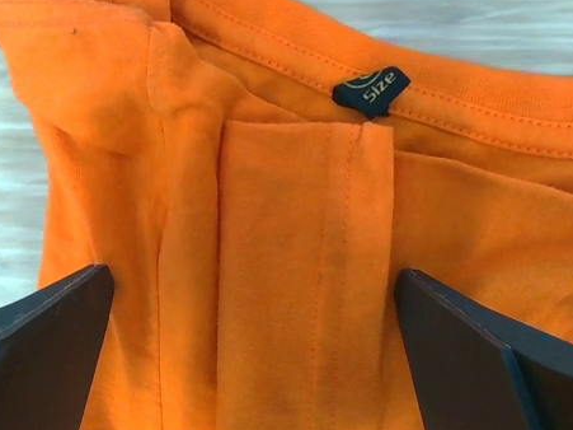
How far would the fingers have to move in a straight line to touch the small dark label (millimetres)? Answer: 64 mm.
How deep is the orange fabric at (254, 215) relative to the fingertips, in the gripper's pointing direction (millimetres)? Answer: 6 mm.
